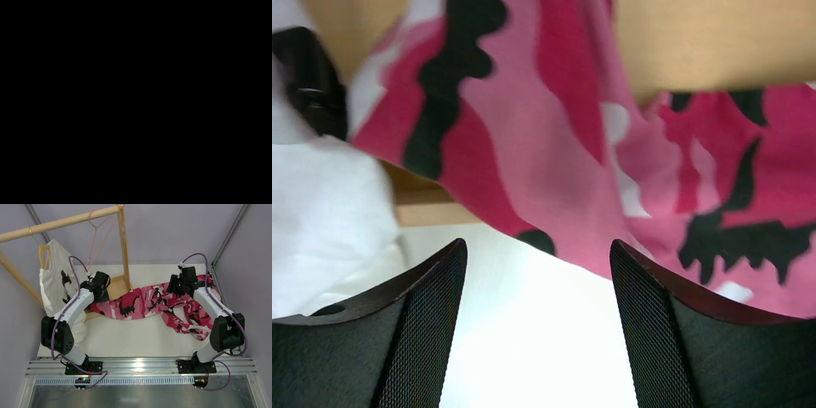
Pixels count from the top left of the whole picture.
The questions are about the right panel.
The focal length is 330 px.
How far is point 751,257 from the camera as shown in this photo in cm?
25.5

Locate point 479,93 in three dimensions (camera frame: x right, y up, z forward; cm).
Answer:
(-3.3, 5.7, 16.8)

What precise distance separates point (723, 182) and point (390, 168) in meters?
0.220

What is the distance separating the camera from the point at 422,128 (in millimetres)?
189

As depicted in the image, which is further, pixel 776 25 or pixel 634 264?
pixel 776 25

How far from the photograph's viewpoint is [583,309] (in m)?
0.301

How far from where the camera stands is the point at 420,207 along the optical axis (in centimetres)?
22.7

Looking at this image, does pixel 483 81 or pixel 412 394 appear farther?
pixel 483 81

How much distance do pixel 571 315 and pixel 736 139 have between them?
0.644 ft

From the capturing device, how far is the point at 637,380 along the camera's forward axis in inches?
4.37

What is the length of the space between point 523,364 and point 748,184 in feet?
0.832

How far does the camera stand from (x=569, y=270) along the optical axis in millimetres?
291

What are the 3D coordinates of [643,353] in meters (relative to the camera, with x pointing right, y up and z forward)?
(0.031, -0.046, 0.103)

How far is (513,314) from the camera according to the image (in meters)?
0.309

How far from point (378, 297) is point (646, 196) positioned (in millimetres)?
167

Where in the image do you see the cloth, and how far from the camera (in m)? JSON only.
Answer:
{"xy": [553, 127], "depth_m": 0.167}

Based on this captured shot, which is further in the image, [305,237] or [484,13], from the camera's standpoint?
[305,237]

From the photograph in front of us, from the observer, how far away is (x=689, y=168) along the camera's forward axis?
0.213m
